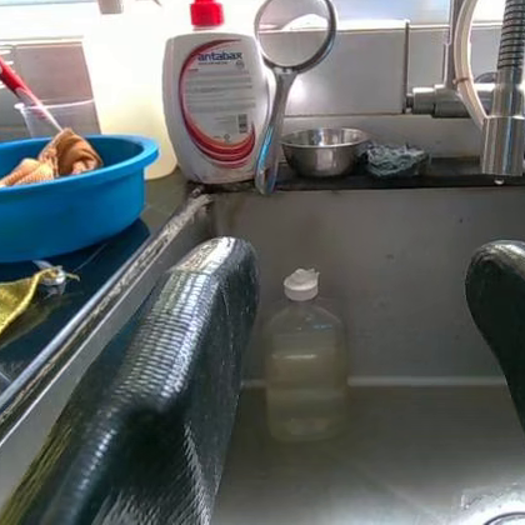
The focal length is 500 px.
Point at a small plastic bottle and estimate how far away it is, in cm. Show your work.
Pixel: (305, 355)
Opposite edges: (260, 355), (348, 355)
Apparent size = 348 - 260 = 88 px
Physical size: about 8.4 cm
Distance = focal length * physical size / apparent size = 500 * 8.4 / 88 = 47.7 cm
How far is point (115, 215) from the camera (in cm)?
34.8
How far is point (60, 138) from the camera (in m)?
0.408
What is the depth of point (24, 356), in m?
0.232
